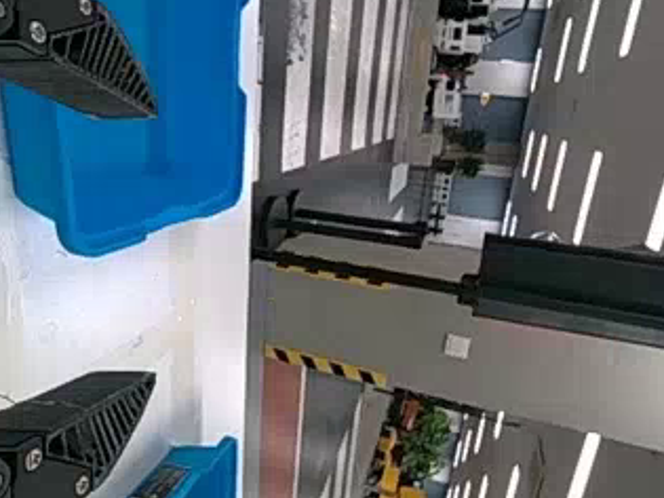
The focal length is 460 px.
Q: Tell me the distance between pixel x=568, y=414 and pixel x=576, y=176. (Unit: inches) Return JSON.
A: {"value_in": 190.8}
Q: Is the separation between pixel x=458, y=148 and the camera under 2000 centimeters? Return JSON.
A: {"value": true}
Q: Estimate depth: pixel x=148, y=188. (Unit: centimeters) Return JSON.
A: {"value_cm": 42.6}
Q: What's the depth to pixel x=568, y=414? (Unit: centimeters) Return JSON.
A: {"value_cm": 249.3}
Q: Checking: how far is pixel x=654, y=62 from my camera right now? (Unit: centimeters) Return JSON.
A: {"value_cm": 458.0}
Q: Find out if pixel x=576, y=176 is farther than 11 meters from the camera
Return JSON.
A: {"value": false}
